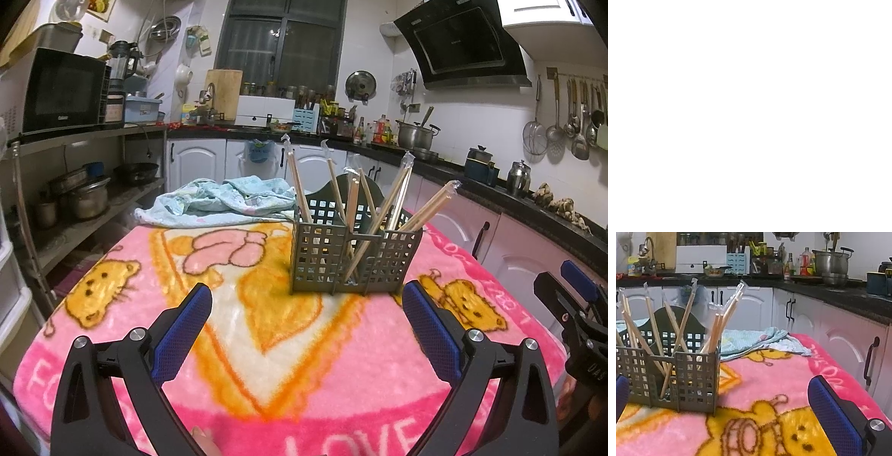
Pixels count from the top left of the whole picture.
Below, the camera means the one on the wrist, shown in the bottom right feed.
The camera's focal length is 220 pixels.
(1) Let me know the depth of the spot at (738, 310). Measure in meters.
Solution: About 1.605 m.
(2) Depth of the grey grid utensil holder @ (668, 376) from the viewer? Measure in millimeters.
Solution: Depth: 325 mm.
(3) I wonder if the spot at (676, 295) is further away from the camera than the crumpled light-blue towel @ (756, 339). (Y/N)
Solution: Y.
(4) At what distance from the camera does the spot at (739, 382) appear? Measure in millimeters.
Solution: Depth: 453 mm.
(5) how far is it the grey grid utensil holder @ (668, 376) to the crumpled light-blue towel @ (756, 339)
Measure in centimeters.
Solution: Around 37.9 cm.
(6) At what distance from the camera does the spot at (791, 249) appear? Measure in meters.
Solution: I'd estimate 2.024 m.
